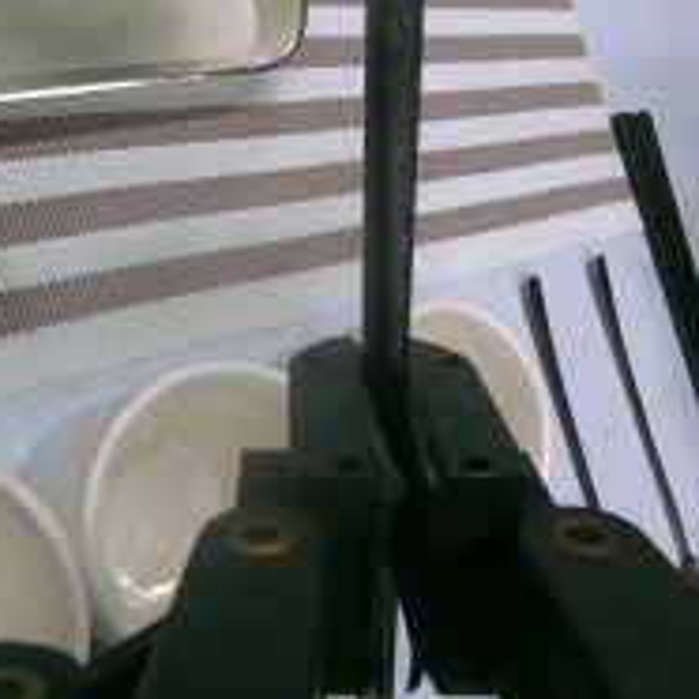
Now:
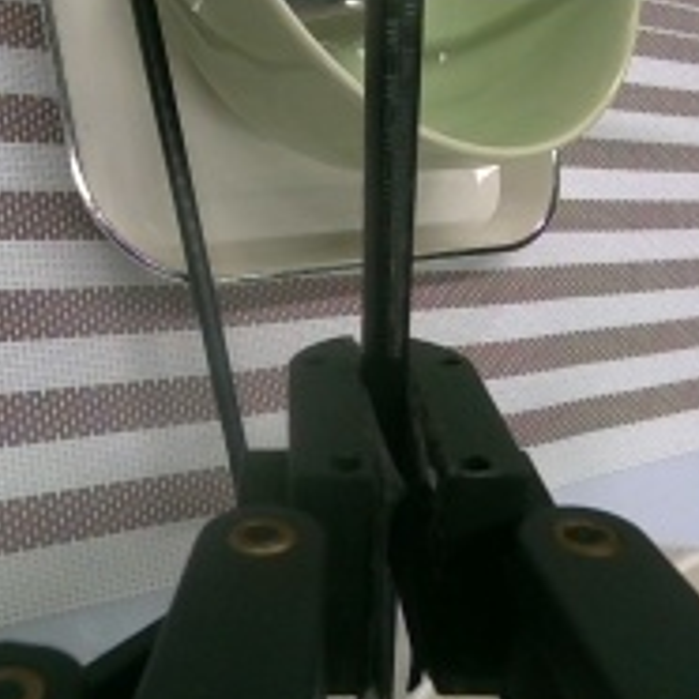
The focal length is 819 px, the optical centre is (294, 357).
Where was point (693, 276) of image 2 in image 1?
[482, 105]
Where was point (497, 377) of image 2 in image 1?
[278, 204]
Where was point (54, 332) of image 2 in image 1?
out of view
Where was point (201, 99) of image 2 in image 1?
out of view
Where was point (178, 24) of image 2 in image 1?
out of view
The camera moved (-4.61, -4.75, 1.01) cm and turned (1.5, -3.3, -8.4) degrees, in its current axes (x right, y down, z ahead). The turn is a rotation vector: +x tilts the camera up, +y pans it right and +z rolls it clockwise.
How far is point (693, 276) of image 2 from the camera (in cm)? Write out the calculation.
In image 1: (482, 105)
Lens distortion: small
Without the rotation = (482, 105) rotated by (-1.5, 3.3, 8.4) degrees = (564, 158)
Parallax in x = 564 - 693 = -129 px
Pixels from centre = 564 - 294 = 270 px
Depth = (focal length · move right - pixels from centre · move ahead) / parallax = (819 · (-4.61) - 270 · 1.01) / (-129) = (-3775.59 - 272.7) / (-129) = -4048.29 / (-129) = 31.4 cm
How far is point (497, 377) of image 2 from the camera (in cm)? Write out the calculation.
In image 1: (278, 204)
Lens distortion: small
Without the rotation = (278, 204) rotated by (-1.5, 3.3, 8.4) degrees = (346, 229)
Parallax in x = 346 - 497 = -151 px
Pixels from centre = 346 - 294 = 52 px
Depth = (focal length · move right - pixels from centre · move ahead) / parallax = (819 · (-4.61) - 52 · 1.01) / (-151) = (-3775.59 - 52.52) / (-151) = -3828.11 / (-151) = 25.4 cm
